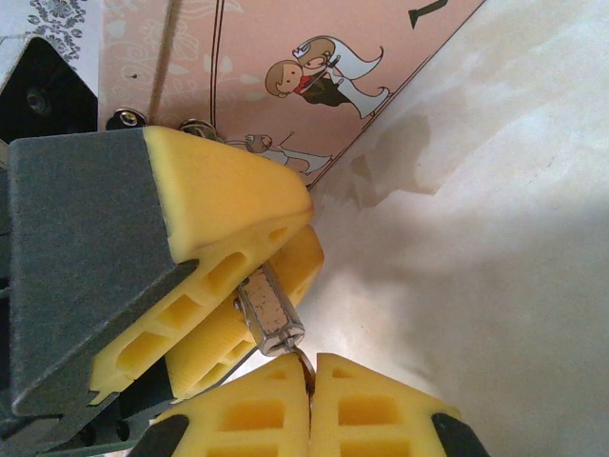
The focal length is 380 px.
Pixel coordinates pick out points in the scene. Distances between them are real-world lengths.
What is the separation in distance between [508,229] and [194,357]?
0.088m

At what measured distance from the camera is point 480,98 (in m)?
0.092

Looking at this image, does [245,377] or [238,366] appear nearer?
[245,377]

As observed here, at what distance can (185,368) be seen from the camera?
0.349 ft

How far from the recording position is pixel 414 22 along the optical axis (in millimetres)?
97

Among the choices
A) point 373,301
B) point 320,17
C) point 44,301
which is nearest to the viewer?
point 44,301

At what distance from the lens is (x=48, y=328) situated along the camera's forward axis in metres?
0.065

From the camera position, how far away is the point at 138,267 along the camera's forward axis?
69 mm

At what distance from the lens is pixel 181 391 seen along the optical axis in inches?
4.14

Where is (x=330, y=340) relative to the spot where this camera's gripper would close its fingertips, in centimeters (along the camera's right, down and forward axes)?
(0.9, 0.5, 4.6)

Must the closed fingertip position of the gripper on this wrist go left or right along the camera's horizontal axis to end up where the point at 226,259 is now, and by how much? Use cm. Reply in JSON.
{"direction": "left", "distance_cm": 1.8}

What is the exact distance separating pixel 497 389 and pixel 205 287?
6.6 cm

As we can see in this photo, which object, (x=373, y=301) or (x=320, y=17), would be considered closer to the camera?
(x=320, y=17)

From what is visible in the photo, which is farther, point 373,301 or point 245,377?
point 373,301

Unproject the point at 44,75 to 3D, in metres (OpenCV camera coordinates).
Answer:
(-0.089, -0.054, 0.126)

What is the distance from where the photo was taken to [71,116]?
0.138 meters

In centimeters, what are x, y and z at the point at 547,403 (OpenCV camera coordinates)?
(4.6, 3.2, 7.0)

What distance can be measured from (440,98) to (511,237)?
1.81 inches

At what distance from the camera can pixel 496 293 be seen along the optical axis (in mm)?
82

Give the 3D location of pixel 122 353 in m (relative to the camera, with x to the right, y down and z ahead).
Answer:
(-0.038, 0.025, 0.077)

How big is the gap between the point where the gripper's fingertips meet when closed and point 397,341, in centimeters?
3.0

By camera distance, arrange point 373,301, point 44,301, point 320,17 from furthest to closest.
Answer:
point 373,301
point 320,17
point 44,301

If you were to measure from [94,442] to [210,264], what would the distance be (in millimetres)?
65

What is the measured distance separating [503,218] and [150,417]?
0.363 feet

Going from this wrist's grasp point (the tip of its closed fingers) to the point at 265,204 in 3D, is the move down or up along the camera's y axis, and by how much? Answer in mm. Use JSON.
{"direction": "up", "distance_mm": 42}

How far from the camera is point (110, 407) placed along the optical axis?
0.341 feet

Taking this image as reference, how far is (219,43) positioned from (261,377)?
0.081m
